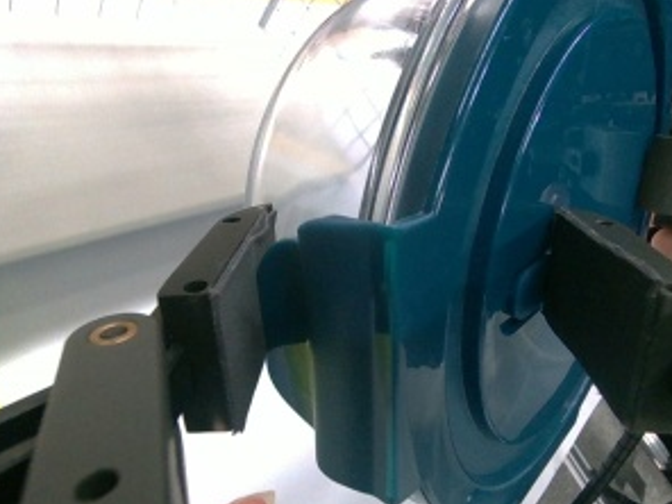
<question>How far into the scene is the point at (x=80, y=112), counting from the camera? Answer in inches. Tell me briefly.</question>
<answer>About 11.9 in from the camera.</answer>
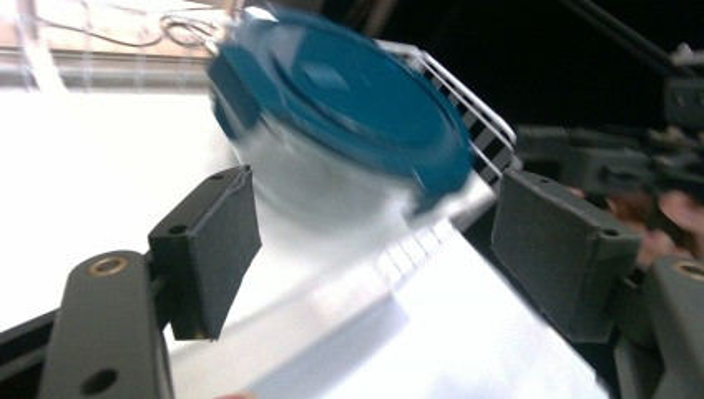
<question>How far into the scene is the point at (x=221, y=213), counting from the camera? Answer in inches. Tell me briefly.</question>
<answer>About 3.3 in from the camera.</answer>
